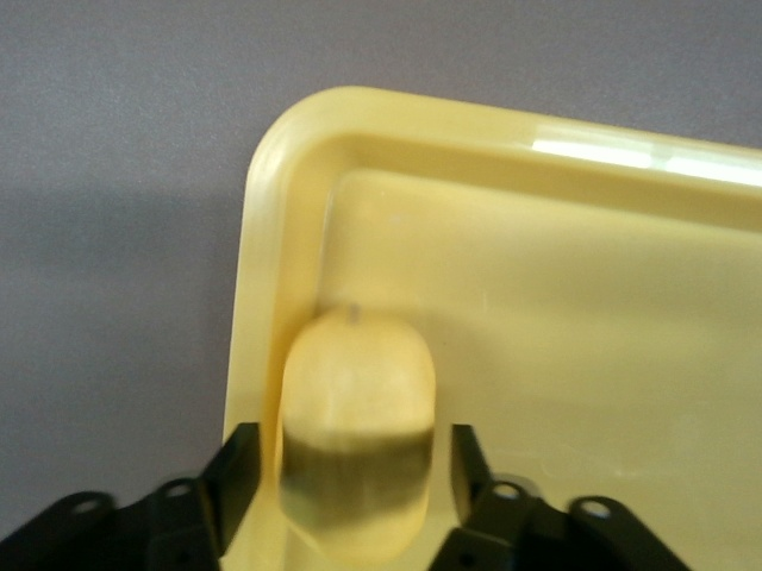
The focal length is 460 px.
<question>what depth is the potato at
[inches] Roughly is fine.</question>
<answer>6in.</answer>
